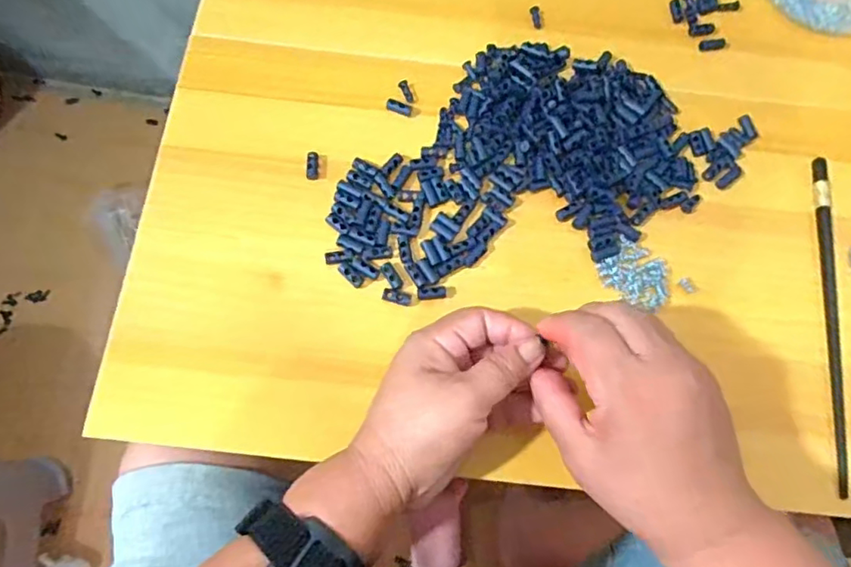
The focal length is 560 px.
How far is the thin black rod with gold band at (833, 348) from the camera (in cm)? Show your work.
Endpoints: (818, 158), (846, 499)
Physical size ~ 22.2 cm
Size in pixels = sqrt((846 - 818)**2 + (499 - 158)**2) = 342 px
Distance from the camera = focal length * physical size / size in pixels = 560 * 22.2 / 342 = 36.4 cm
